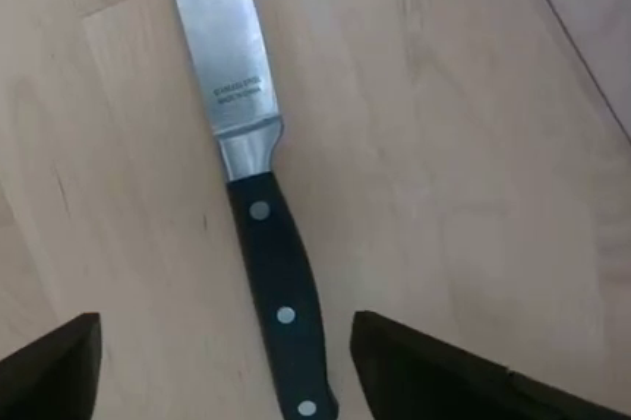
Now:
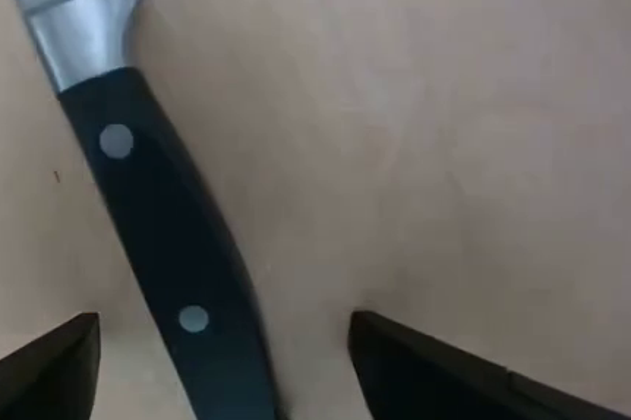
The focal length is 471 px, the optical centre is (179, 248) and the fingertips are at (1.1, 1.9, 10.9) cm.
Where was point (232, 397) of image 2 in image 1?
[299, 367]
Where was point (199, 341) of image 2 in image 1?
[282, 326]
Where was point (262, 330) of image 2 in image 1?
[317, 326]
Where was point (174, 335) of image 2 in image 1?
[267, 321]
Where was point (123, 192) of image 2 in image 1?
[252, 234]
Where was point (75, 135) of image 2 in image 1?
[229, 203]
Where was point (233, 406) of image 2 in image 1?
[300, 373]
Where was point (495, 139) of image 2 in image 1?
[470, 225]
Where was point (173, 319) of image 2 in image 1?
[273, 314]
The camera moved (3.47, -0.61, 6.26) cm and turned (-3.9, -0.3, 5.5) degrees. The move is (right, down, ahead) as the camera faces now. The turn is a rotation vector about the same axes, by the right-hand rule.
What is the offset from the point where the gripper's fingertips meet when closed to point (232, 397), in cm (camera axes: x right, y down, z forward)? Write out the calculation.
Same point in image 1: (299, 367)
Lens distortion: small
Without the rotation = (299, 367) rotated by (3.9, 0.3, -5.5) degrees = (309, 322)
Parallax in x = 309 - 232 = 77 px
Pixels from centre = 309 - 179 = 130 px
Depth = (focal length * move right - pixels from centre * move ahead) / parallax = (471 * 3.47 - 130 * 6.26) / 77 = (1634.37 - 813.8) / 77 = 820.57 / 77 = 10.7 cm
Right of the camera = (x - centre x) * depth / focal length = (232 - 179) * 10.7 / 471 = 1.2 cm
Down from the camera = (y - centre y) * depth / focal length = (397 - 248) * 10.7 / 471 = 3.4 cm
From the fingertips = (right, down, depth) - fingertips = (1.2, 3.4, 10.7) - (1.1, 1.9, 10.9) = (0.1, 1.5, -0.2) cm
Would the fingertips close on that exact spot? maybe
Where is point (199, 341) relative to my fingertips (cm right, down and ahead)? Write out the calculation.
Same point in image 1: (282, 326)
Lens distortion: small
Without the rotation = (282, 326) rotated by (3.9, 0.3, -5.5) degrees = (289, 283)
Parallax in x = 289 - 199 = 90 px
Pixels from centre = 289 - 179 = 110 px
Depth = (focal length * move right - pixels from centre * move ahead) / parallax = (471 * 3.47 - 110 * 6.26) / 90 = (1634.37 - 688.6) / 90 = 945.77 / 90 = 10.5 cm
Right of the camera = (x - centre x) * depth / focal length = (199 - 179) * 10.5 / 471 = 0.4 cm
Down from the camera = (y - centre y) * depth / focal length = (341 - 248) * 10.5 / 471 = 2.1 cm
From the fingertips = (right, down, depth) - fingertips = (0.4, 2.1, 10.5) - (1.1, 1.9, 10.9) = (-0.7, 0.2, -0.4) cm
Would the fingertips close on that exact spot? yes
